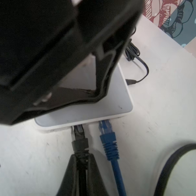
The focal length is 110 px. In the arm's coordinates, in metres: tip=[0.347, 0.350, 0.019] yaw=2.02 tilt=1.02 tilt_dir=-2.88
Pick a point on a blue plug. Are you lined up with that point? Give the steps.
Blue plug: pixel (106, 130)
Spot straight below the gripper: (80, 159)
Error right in the picture: about 0.024 m
Error up in the picture: about 0.023 m
Picture right, in the arm's axes = (cos(yaw), sin(yaw)) = (cos(2.02), sin(2.02)) = (-0.434, 0.901)
Picture up, in the arm's axes = (-sin(yaw), cos(yaw)) = (-0.901, -0.434)
Move = error right * picture right + error up * picture up = 0.024 * (-0.434, 0.901) + 0.023 * (-0.901, -0.434) = (-0.031, 0.012) m
New position = tip + move = (0.347, 0.350) + (-0.031, 0.012) = (0.316, 0.362) m
Length of the move = sqrt((-0.031)^2 + 0.012^2) = 0.033 m
Lined up (within 0.02 m)? 0.033 >= 0.02, so no
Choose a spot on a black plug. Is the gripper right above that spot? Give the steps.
Black plug: pixel (79, 135)
Spot straight below the gripper: (80, 159)
Error right in the picture: about -0.003 m
Error up in the picture: about 0.017 m
Picture right, in the arm's axes = (cos(yaw), sin(yaw)) = (cos(2.02), sin(2.02)) = (-0.434, 0.901)
Picture up, in the arm's axes = (-sin(yaw), cos(yaw)) = (-0.901, -0.434)
Move = error right * picture right + error up * picture up = -0.003 * (-0.434, 0.901) + 0.017 * (-0.901, -0.434) = (-0.014, -0.010) m
New position = tip + move = (0.347, 0.350) + (-0.014, -0.010) = (0.333, 0.340) m
Length of the move = sqrt((-0.014)^2 + (-0.010)^2) = 0.017 m
Lined up (within 0.02 m)? 0.017 < 0.02, so yes
